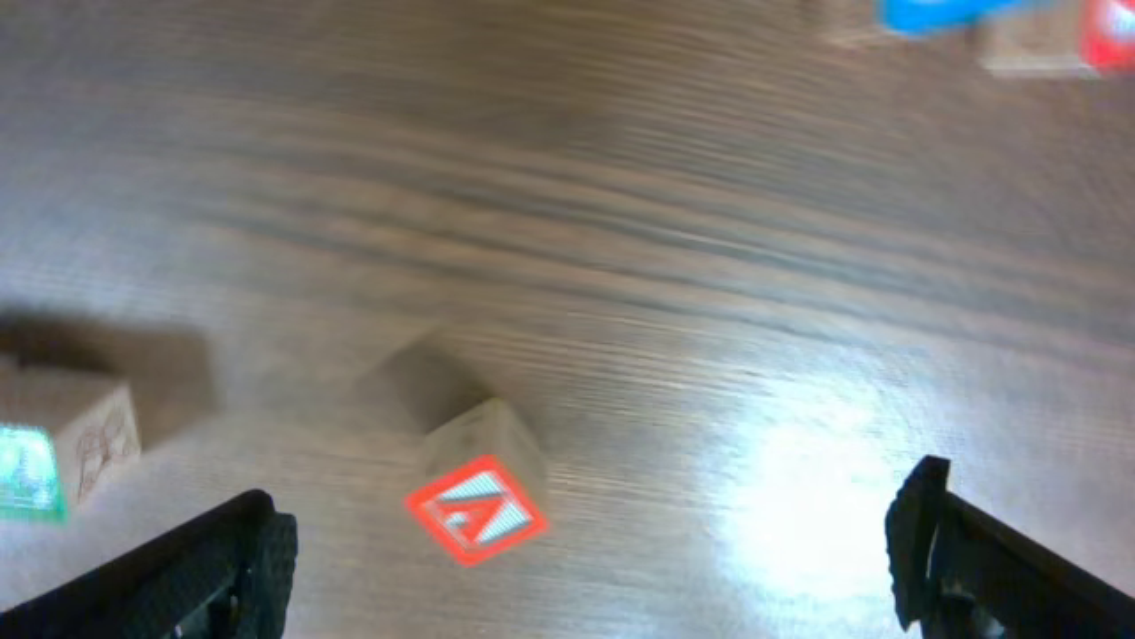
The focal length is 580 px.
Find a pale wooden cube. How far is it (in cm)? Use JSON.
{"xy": [73, 405], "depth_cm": 16.1}
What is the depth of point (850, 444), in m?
0.188
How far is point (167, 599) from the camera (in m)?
0.068
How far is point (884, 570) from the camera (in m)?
0.211
